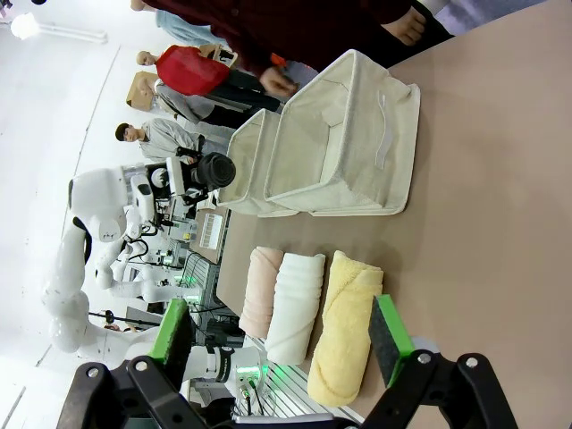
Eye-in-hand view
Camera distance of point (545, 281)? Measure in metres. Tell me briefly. 0.247 m, roughly.
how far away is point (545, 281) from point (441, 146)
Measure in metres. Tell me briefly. About 0.237 m apart.
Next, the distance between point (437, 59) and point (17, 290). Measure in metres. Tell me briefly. They're about 6.122 m apart.
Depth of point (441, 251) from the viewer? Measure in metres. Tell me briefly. It's about 0.382 m away.
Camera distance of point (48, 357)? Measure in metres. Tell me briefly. Its depth is about 3.643 m.
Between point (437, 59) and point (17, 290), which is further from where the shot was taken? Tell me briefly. Point (17, 290) is the more distant one.
